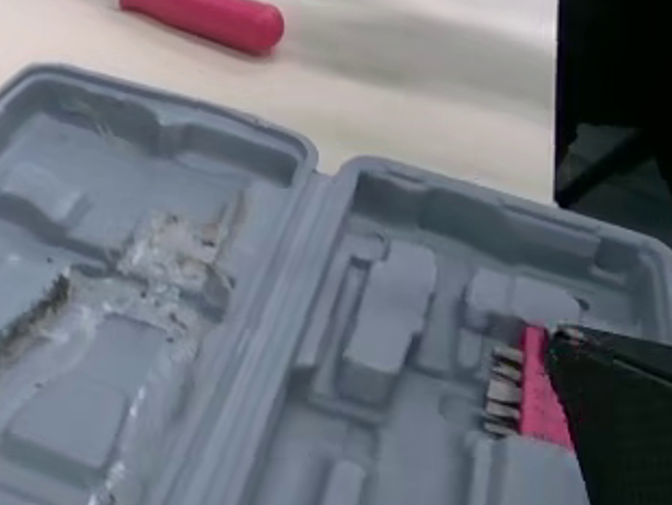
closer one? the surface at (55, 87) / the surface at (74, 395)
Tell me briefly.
It's the surface at (74, 395).
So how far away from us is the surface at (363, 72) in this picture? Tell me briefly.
Roughly 0.417 metres.
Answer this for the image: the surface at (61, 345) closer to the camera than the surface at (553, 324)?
yep
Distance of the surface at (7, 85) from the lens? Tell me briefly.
I'd estimate 0.297 metres.
